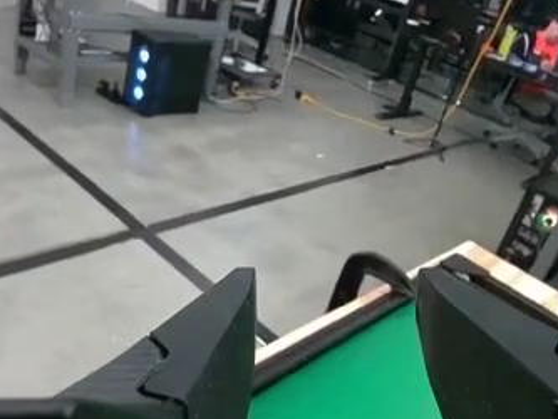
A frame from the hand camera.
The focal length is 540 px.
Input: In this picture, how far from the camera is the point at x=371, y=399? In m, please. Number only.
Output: 0.55
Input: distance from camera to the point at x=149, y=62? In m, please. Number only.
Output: 3.13
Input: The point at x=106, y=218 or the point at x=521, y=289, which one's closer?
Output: point at x=521, y=289
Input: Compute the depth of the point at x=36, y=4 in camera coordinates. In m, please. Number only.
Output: 3.24
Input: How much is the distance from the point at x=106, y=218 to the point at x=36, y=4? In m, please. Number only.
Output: 1.80
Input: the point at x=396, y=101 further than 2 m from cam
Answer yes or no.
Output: Yes.
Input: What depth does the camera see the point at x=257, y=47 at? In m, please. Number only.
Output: 4.73
